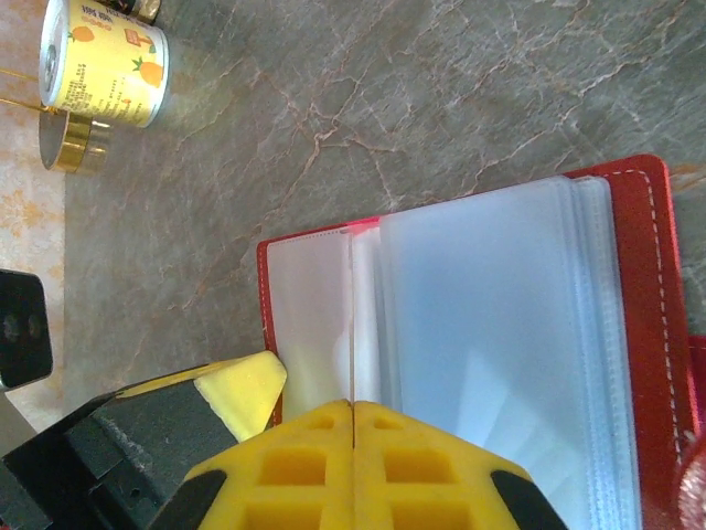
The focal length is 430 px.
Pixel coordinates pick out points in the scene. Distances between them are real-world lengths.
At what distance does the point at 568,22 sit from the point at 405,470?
0.120 meters

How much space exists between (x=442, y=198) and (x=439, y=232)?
0.019 m

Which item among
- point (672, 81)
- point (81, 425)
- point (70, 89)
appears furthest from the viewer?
point (70, 89)

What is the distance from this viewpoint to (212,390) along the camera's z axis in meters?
0.157

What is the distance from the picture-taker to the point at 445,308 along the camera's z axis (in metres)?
0.126

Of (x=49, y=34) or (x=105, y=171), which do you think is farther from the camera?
(x=105, y=171)

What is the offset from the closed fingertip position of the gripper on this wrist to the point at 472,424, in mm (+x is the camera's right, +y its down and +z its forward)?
(32, 10, 26)

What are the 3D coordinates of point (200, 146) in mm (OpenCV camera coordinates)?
(-96, -70, 263)

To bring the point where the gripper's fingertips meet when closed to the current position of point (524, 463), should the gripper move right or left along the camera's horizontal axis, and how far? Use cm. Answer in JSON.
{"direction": "right", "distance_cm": 4.2}

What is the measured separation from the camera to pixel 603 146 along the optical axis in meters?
0.109

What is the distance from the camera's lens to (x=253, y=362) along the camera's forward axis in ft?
0.574

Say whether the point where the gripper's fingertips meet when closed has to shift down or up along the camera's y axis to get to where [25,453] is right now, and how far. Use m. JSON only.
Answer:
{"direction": "down", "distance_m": 0.023}

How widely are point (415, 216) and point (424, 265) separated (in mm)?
15

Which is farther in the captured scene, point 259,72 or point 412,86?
point 259,72

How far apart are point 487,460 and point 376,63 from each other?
14.5 cm

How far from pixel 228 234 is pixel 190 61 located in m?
0.129

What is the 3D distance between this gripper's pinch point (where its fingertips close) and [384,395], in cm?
5.2

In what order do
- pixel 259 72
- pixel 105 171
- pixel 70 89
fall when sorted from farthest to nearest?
1. pixel 105 171
2. pixel 70 89
3. pixel 259 72

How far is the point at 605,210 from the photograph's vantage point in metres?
0.101

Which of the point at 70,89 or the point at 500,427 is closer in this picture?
the point at 500,427

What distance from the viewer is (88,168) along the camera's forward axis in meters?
0.433

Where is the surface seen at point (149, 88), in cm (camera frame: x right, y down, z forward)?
(-14.5, -12.0, 29.8)

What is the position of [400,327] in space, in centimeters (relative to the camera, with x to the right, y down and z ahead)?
(1.4, 2.1, 13.8)

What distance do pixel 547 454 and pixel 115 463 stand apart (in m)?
0.141

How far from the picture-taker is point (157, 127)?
0.312 metres

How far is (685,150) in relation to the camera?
97 mm

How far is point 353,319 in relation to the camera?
15.4cm
